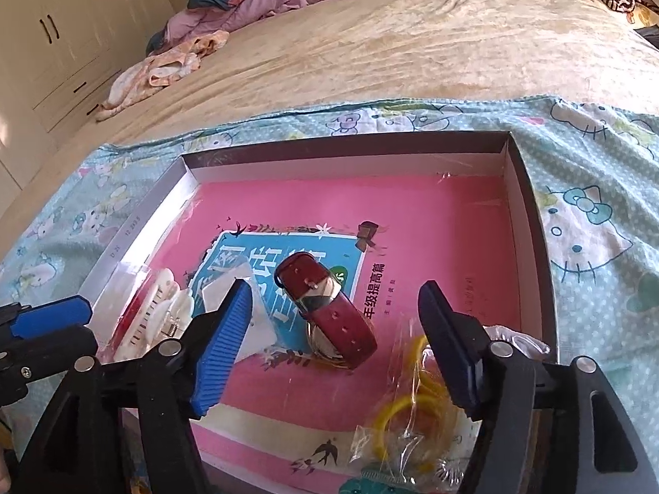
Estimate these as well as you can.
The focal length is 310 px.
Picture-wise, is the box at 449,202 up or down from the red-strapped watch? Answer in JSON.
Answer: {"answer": "up"}
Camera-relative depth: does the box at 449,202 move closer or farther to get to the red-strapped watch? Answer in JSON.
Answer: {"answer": "closer"}
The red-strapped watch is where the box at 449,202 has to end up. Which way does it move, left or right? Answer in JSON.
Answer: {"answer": "left"}
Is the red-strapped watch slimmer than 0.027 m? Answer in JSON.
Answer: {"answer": true}
